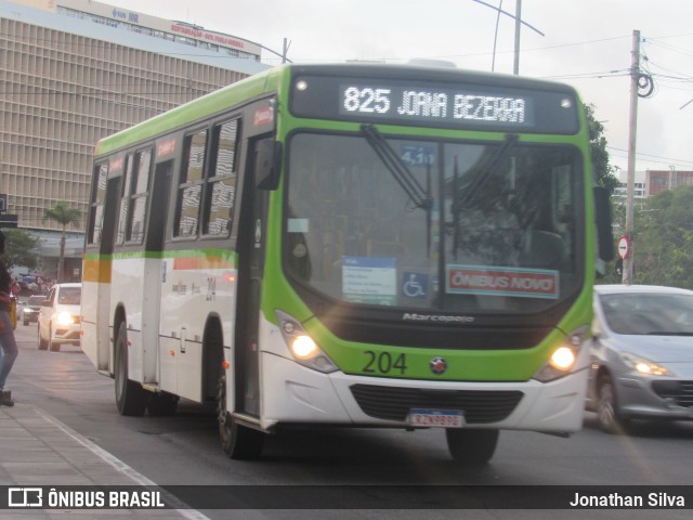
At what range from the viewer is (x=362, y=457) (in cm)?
1141

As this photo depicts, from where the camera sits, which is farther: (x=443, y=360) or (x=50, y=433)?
(x=50, y=433)

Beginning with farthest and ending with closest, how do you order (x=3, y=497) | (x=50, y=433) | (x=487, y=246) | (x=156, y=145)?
(x=156, y=145) > (x=50, y=433) > (x=487, y=246) > (x=3, y=497)

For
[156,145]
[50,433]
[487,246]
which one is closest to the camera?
[487,246]

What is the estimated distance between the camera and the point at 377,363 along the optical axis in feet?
29.8

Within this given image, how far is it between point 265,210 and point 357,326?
118 cm

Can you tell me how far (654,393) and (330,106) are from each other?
19.2 feet

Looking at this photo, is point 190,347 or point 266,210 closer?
point 266,210

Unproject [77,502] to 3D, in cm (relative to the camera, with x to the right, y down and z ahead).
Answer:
(-166, 149, 786)

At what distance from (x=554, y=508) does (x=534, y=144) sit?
276 cm

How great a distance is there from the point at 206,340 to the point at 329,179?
2503 mm

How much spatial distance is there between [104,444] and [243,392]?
217 cm

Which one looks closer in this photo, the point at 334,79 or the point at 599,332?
the point at 334,79

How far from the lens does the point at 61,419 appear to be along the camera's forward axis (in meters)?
14.1

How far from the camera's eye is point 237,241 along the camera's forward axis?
10219 millimetres

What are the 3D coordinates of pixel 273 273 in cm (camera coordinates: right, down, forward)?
(-53, 10, 925)

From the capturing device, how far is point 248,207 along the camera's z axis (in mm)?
10211

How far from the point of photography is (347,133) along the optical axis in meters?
9.44

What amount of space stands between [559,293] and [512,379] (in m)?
0.76

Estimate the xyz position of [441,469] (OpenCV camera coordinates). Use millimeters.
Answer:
(796, 1761, 10734)

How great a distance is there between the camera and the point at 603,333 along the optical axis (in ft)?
48.2

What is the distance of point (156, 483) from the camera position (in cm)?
912

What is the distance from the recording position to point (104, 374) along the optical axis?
15.9 meters
